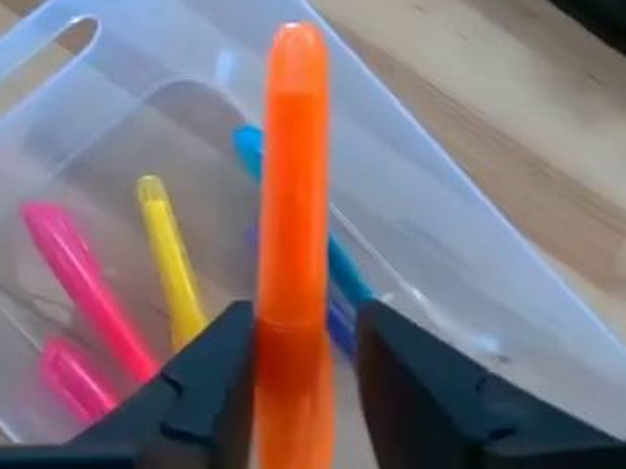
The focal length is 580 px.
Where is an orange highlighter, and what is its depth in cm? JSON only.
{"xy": [293, 392], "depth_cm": 9.5}
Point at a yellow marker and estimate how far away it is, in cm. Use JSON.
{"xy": [180, 284], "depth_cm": 20.9}
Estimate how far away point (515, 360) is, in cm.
23.0
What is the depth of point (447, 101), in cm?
23.7
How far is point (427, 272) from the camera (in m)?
0.23
